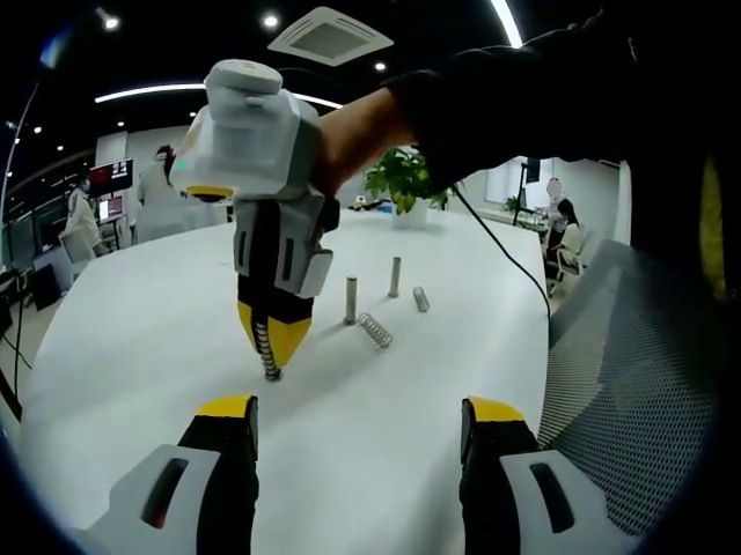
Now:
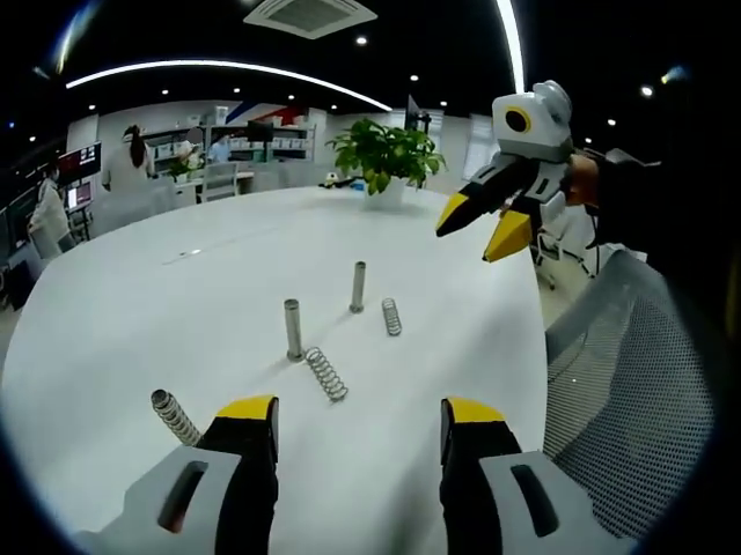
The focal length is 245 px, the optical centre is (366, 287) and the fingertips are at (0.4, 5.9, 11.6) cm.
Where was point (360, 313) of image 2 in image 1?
[396, 298]
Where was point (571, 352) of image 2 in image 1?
[568, 334]
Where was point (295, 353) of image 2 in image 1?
[350, 319]
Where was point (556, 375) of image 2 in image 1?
[555, 353]
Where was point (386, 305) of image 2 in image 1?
[416, 292]
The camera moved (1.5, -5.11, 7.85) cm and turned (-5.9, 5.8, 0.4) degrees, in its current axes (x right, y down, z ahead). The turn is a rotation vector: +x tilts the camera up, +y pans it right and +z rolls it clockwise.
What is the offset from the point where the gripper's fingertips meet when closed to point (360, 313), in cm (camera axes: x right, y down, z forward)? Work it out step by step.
Match in image 1: (396, 298)
Lens distortion: small
With the camera's turn undone = (396, 298) rotated by (5.9, -5.8, -0.4) degrees = (371, 273)
Shift in y = 273 − 313 = -40 px
Pixels from centre = 273 − 287 = -14 px
Depth = (focal length × move down − pixels from centre × move ahead) ÷ shift = (245 × (-5.11) − (-14) × 7.85) ÷ (-40) = (-1251.95 − (-109.9)) ÷ (-40) = -1142.05 ÷ (-40) = 28.6 cm
Right of the camera = (x − centre x) × depth ÷ focal length = (360 − 366) × 28.6 ÷ 245 = -0.7 cm
Down from the camera = (y − centre y) × depth ÷ focal length = (313 − 287) × 28.6 ÷ 245 = 3.0 cm
Offset = (right, down, depth) − fingertips = (-0.7, 3.0, 28.6) − (0.4, 5.9, 11.6) = (-1.1, -2.9, 17.0) cm
Would closing now pinch that exact spot? no
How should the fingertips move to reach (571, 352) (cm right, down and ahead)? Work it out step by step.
Match in image 1: (568, 334)
Lens distortion: too large to triangulate
Estimated depth ≈ 20.8 cm
Right of the camera ≈ 24.6 cm
Down from the camera ≈ 7.7 cm
Offset = (right, down, depth) − fingertips = (24.6, 7.7, 20.8) − (0.4, 5.9, 11.6) = (24.2, 1.8, 9.2) cm
Would closing now pinch that exact spot? no
